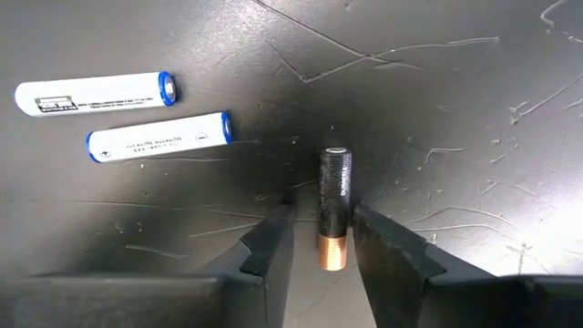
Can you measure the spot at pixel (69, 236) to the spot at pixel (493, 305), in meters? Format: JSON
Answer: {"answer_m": 0.133}
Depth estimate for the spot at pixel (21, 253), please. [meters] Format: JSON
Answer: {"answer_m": 0.112}
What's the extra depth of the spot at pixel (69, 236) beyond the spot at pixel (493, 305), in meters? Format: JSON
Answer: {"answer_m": 0.072}
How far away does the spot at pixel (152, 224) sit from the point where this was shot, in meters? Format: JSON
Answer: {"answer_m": 0.111}
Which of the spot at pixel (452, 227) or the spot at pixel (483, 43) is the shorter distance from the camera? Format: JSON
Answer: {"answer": "spot at pixel (483, 43)"}
